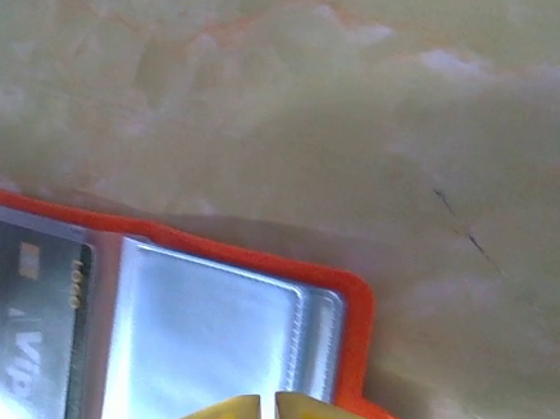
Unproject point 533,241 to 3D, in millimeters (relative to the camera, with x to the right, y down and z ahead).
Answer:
(57, 7, 114)

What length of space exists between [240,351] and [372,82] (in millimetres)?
76

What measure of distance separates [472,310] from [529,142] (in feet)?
0.133

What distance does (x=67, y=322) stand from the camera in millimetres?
151

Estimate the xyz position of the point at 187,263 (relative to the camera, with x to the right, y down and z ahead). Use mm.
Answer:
(-25, 15, 135)

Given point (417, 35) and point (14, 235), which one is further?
point (14, 235)

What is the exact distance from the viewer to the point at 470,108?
118mm

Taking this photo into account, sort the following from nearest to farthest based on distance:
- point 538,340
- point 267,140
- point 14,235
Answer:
1. point 538,340
2. point 267,140
3. point 14,235

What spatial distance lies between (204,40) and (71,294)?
8.6 cm

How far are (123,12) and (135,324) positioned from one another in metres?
0.095

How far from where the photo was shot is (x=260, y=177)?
0.454 feet

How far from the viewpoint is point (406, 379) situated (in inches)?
4.94

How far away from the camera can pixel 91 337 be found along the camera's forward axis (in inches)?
5.87

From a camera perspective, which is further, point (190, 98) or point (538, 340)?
point (190, 98)

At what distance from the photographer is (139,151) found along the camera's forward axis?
0.153 meters

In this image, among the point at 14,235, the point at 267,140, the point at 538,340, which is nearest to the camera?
the point at 538,340

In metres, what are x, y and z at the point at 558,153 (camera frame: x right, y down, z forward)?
(0.061, -0.012, 0.112)

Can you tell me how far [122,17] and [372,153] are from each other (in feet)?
0.293

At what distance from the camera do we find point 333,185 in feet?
0.429

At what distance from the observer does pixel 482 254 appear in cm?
11.8

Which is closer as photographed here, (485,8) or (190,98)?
(485,8)

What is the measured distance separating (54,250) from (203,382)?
6.3 cm

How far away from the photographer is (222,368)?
0.130m
